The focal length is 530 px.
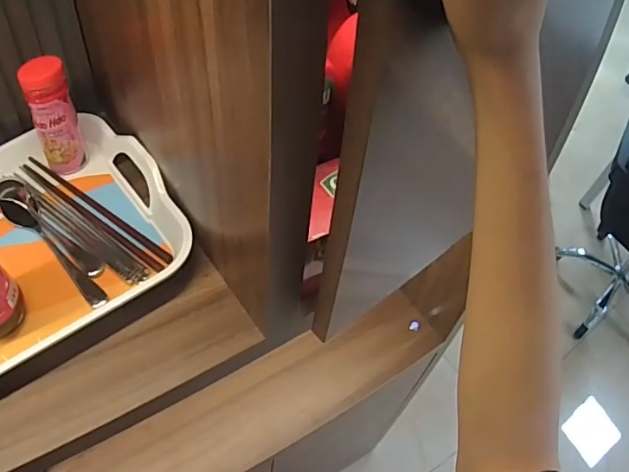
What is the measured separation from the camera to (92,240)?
478 mm

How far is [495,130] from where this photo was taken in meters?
0.23

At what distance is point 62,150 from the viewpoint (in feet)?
1.65

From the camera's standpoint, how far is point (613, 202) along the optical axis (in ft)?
5.36

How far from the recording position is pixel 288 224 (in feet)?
1.12

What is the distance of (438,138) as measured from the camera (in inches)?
12.60

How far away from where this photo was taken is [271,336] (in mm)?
436
